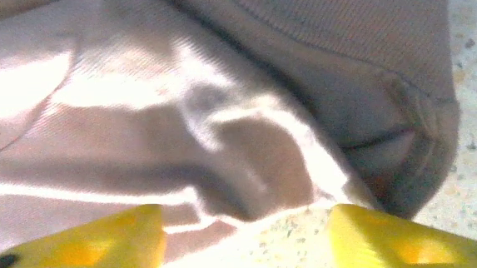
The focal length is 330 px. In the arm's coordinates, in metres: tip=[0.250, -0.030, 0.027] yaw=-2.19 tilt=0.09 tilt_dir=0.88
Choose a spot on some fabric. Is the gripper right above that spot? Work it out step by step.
Fabric: pixel (202, 57)
Spot straight below the gripper: (249, 195)
Gap right in the image ~ -0.012 m
Gap up in the image ~ 0.046 m
Image right, in the arm's axes = (cos(yaw), sin(yaw)) = (cos(-2.19), sin(-2.19)) = (-0.580, -0.814)
Image up, in the arm's axes = (-sin(yaw), cos(yaw)) = (0.814, -0.580)
Move = gap right * image right + gap up * image up = -0.012 * (-0.580, -0.814) + 0.046 * (0.814, -0.580) = (0.044, -0.017) m
Goal = tip + move = (0.250, -0.030) + (0.044, -0.017) = (0.294, -0.047) m
Distance to move = sqrt(0.044**2 + (-0.017)**2) = 0.047 m
Lined up (within 0.02 m)? 0.047 >= 0.02, so no
